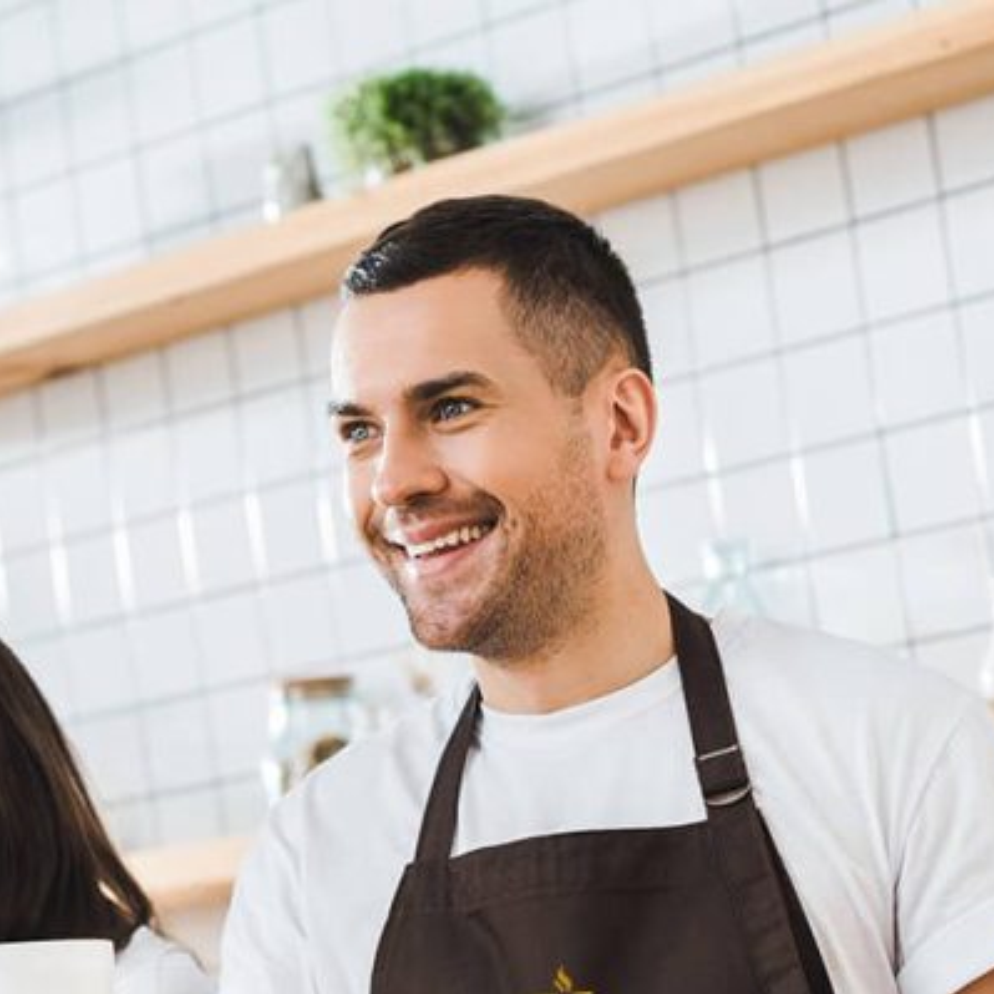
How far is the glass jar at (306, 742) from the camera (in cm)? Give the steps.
Edges: (285, 678), (285, 792)
True span ≈ 14.0 cm
Apparent span = 792 - 678 = 114 px
Focal length ≈ 2940 px
Distance = focal length × true span / apparent span = 2940 × 14.0 / 114 = 361.1 cm
